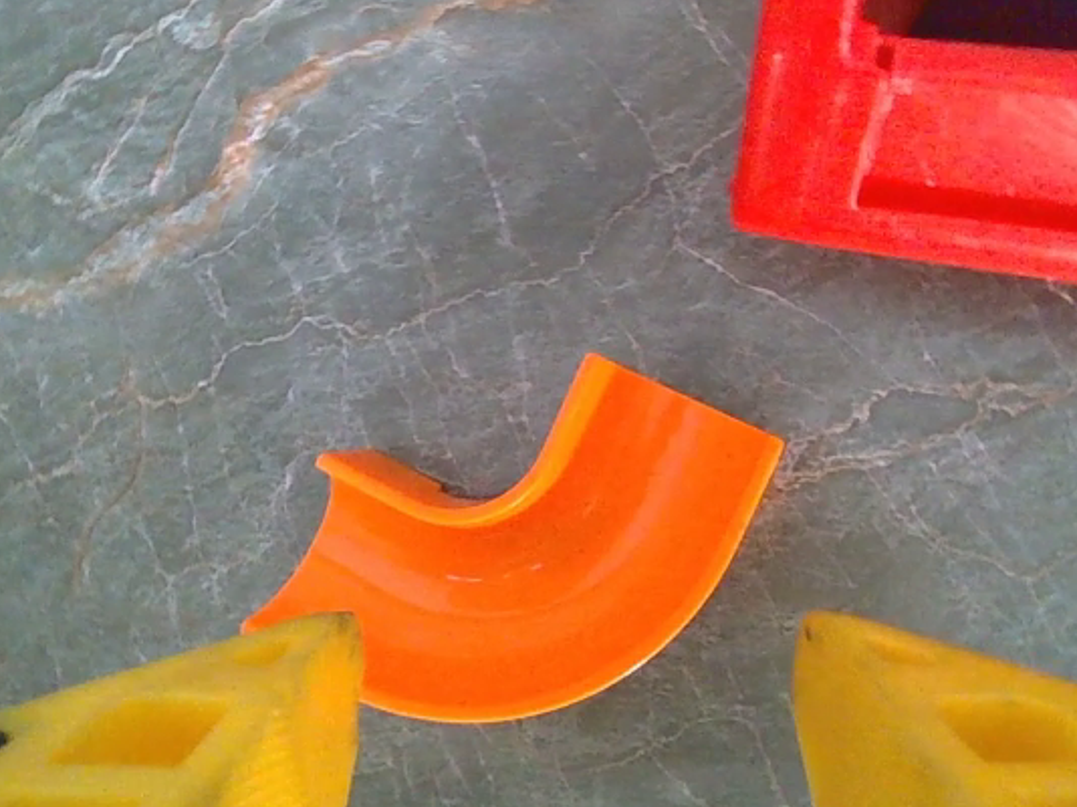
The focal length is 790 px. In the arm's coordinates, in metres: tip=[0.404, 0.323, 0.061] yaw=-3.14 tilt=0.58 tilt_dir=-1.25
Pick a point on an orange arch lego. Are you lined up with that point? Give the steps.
Orange arch lego: at (531, 573)
Spot straight below the gripper: (614, 604)
Error right in the image ≈ -0.013 m
Error up in the image ≈ 0.004 m
Image right, in the arm's axes = (cos(yaw), sin(yaw)) = (cos(-3.14), sin(-3.14)) = (-1.000, -0.002)
Image up, in the arm's axes = (-sin(yaw), cos(yaw)) = (0.002, -1.000)
Move = error right × image right + error up × image up = -0.013 × (-1.000, -0.002) + 0.004 × (0.002, -1.000) = (0.013, -0.004) m
New position = tip + move = (0.404, 0.323) + (0.013, -0.004) = (0.417, 0.319) m
Length of the move = √(0.013² + (-0.004)²) = 0.014 m
Lined up (within 0.02 m)? 0.014 < 0.02, so yes
